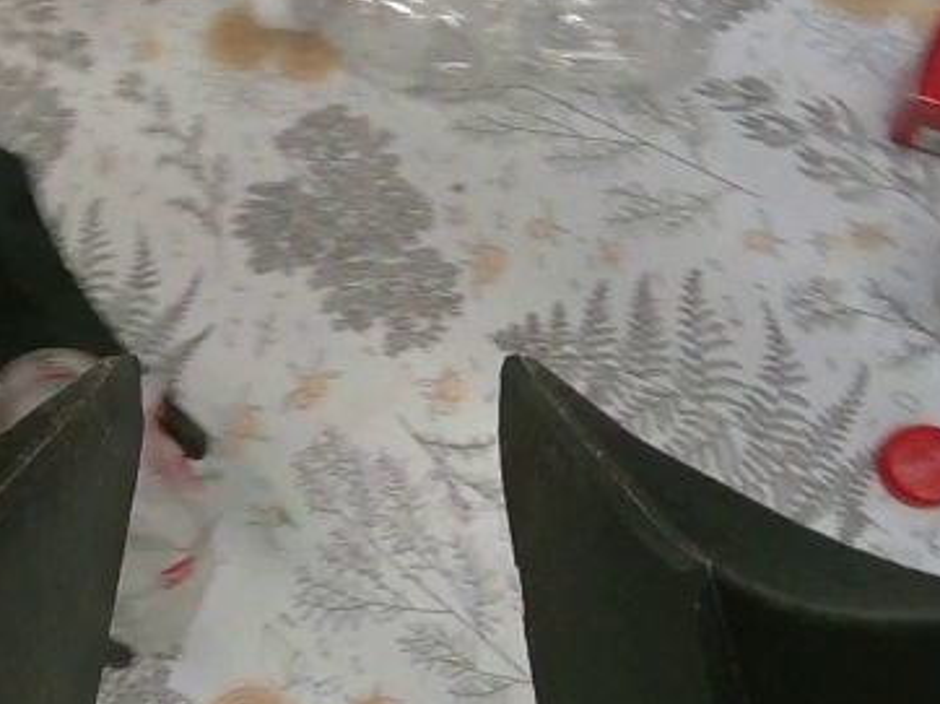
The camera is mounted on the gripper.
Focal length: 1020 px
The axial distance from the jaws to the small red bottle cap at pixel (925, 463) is 0.09 metres.
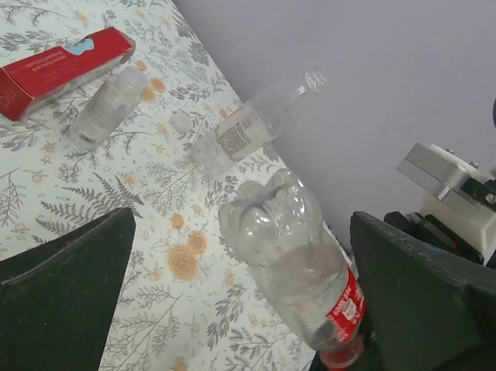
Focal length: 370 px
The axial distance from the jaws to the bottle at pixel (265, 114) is 0.30 metres.
